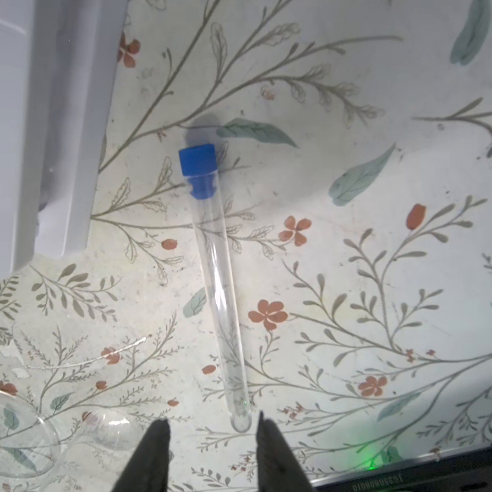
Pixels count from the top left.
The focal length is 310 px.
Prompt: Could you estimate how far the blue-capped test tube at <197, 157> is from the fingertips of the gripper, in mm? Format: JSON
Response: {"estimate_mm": 95}

